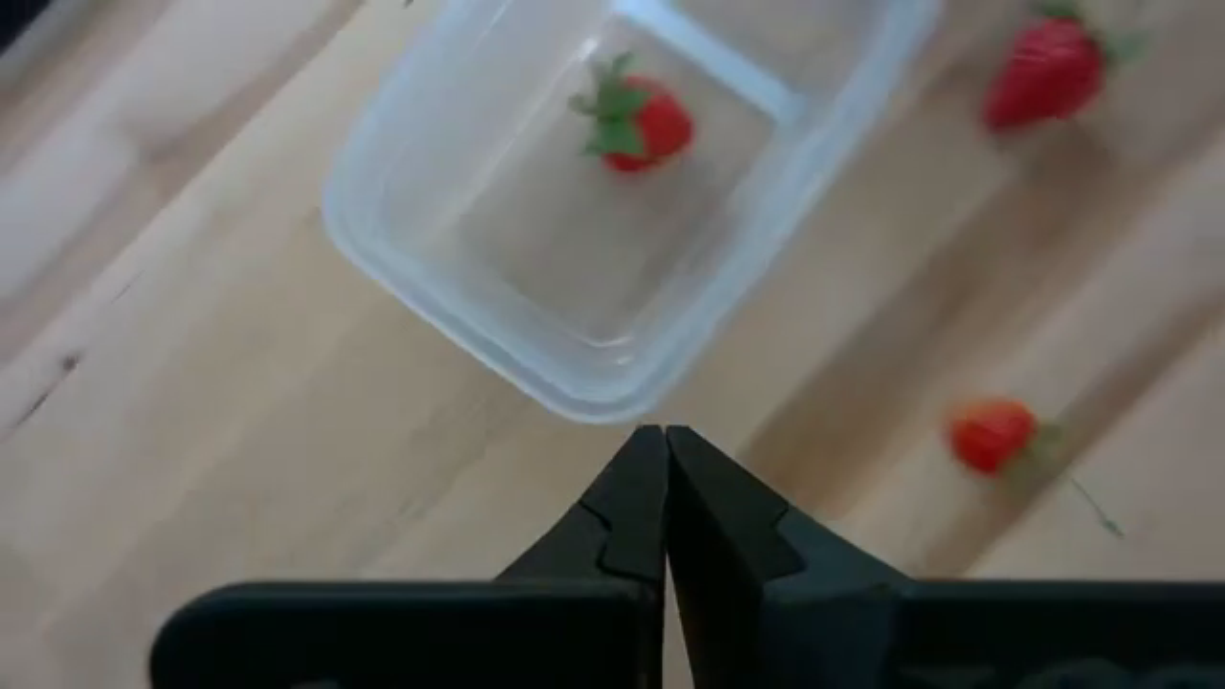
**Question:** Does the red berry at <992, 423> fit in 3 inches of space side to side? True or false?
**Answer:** true

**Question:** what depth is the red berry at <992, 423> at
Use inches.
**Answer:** 8.1 inches

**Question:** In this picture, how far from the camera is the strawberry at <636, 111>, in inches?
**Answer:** 7.9 inches

